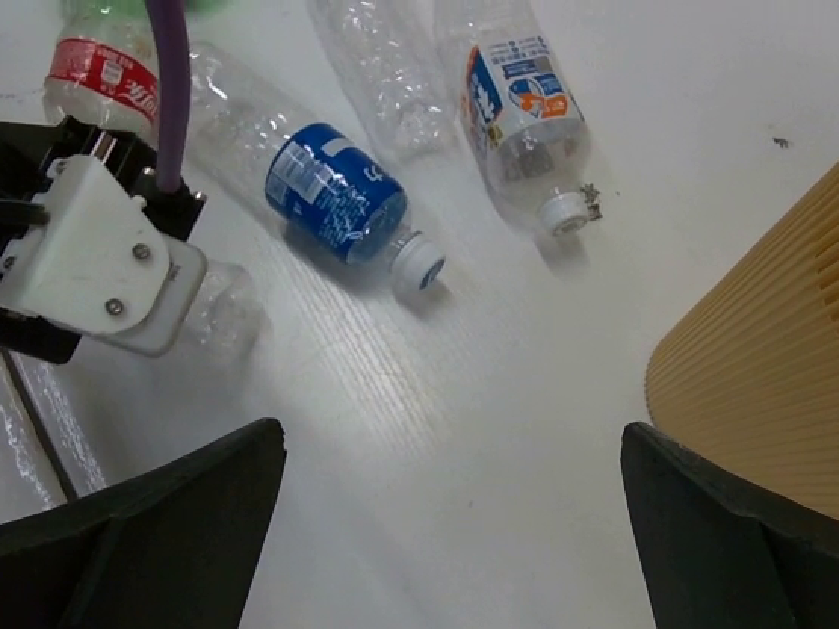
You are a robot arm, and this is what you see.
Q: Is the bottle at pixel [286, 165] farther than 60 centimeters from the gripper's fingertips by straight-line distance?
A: No.
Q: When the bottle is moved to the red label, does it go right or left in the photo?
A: left
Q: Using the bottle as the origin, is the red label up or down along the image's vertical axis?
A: up
